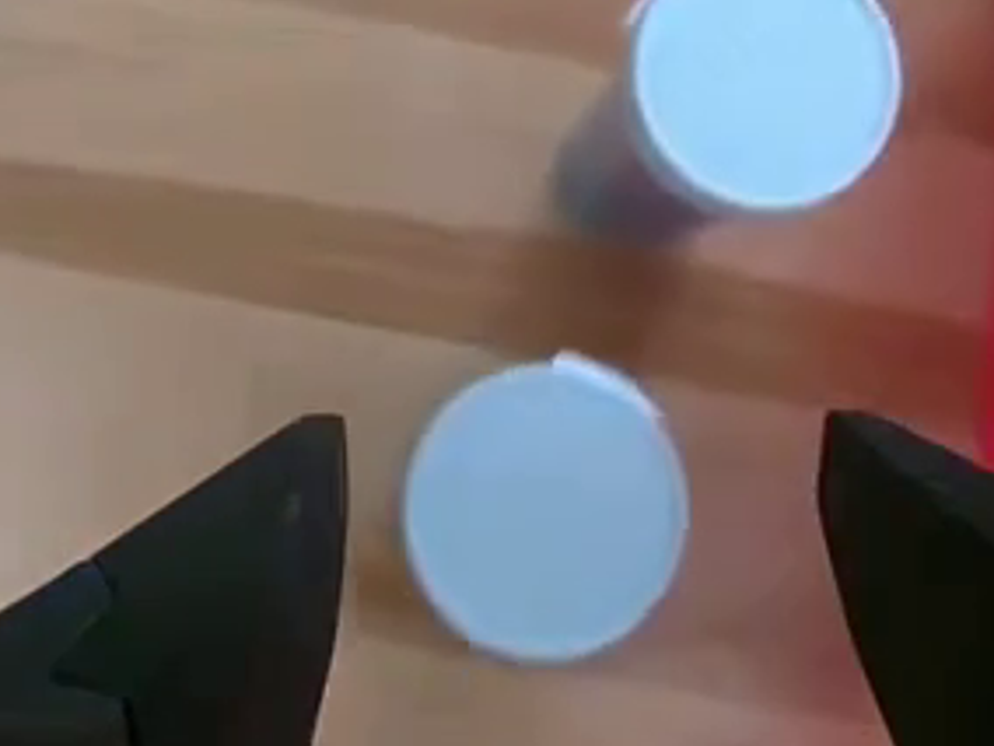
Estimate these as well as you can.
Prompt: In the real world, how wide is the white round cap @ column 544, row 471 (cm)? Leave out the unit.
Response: 2.6

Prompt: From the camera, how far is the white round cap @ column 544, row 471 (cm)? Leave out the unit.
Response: 10.3

